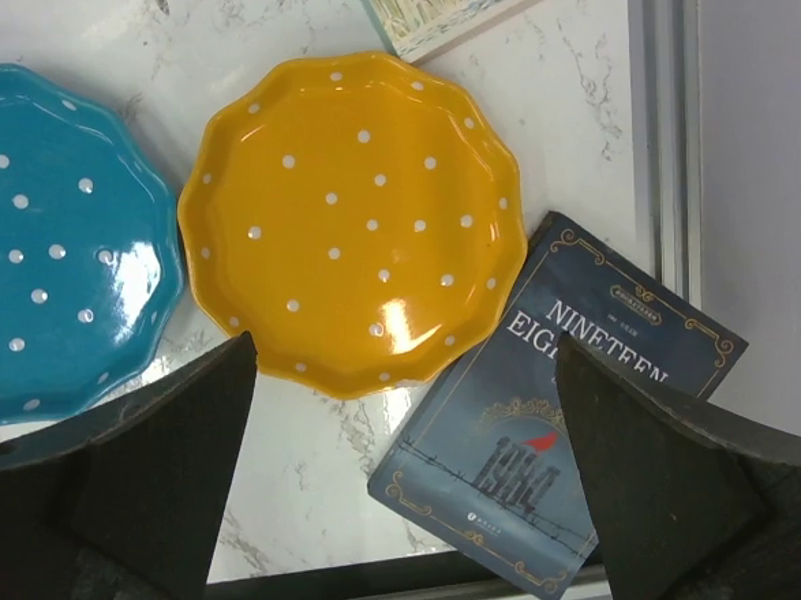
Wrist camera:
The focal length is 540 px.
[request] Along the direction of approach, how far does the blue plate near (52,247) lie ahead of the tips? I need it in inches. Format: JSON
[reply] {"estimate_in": 5.0}
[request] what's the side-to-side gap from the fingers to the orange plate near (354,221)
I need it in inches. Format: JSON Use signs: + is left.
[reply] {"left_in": 1.2}
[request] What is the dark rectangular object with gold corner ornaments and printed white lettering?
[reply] A book
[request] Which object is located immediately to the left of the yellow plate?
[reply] A blue plate with white dots is immediately to the left of the yellow plate.
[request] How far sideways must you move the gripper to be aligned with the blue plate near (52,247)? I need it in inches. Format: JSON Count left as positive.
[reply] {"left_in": 7.9}
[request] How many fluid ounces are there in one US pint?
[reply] 16 fluid ounces
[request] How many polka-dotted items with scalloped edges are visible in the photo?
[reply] Two
